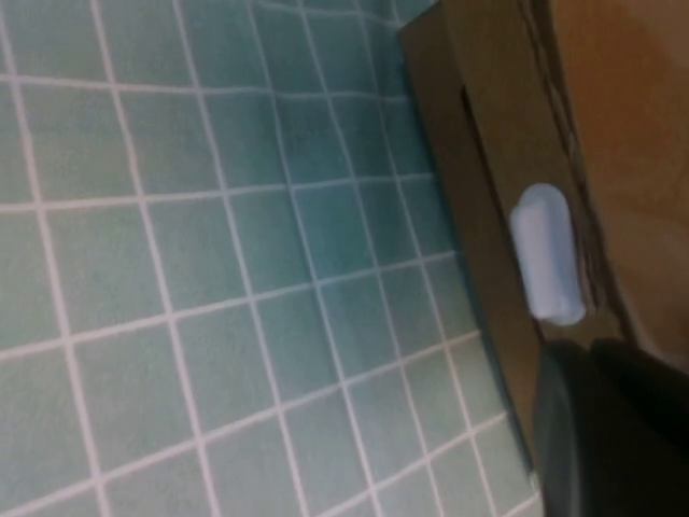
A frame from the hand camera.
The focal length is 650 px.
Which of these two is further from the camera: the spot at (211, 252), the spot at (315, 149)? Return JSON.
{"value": "spot at (315, 149)"}
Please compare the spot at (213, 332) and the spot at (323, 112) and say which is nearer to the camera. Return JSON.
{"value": "spot at (213, 332)"}
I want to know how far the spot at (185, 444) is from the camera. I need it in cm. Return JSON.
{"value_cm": 25.7}
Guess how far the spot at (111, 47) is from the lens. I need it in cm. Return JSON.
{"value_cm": 29.0}
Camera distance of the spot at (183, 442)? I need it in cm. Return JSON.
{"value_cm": 25.7}
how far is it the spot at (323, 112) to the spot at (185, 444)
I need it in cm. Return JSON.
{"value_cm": 20.1}
